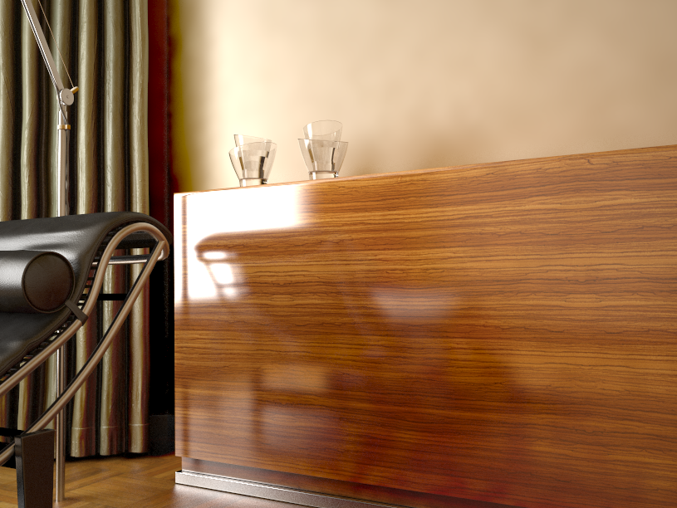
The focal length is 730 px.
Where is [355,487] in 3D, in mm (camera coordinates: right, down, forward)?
(47, 622, 1999)

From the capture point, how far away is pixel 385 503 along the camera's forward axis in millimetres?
1953

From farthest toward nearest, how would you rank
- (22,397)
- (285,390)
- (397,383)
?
1. (22,397)
2. (285,390)
3. (397,383)

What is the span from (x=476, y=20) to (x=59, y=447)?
5.88 ft

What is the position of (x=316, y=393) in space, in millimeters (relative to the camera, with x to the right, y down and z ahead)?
(-59, 381, 2032)

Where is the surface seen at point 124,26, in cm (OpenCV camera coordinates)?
(-81, -86, 273)

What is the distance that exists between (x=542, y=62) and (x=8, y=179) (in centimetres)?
187

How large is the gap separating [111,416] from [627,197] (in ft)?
6.14

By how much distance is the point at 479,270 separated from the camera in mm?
1788

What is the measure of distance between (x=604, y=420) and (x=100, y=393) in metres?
1.77

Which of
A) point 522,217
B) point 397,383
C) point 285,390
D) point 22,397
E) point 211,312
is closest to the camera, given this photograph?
point 522,217

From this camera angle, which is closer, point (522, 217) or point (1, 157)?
point (522, 217)

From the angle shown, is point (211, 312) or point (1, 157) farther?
point (1, 157)

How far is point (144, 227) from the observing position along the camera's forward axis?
5.74 feet

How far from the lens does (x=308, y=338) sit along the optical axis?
2046 millimetres

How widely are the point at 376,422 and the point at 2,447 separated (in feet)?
2.90

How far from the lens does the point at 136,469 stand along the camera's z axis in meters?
2.49

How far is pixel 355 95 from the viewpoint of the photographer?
8.14 ft

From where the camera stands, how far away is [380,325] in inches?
76.0

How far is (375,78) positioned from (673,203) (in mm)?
1166

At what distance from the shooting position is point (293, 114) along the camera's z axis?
8.58ft

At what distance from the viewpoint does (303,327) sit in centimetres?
206
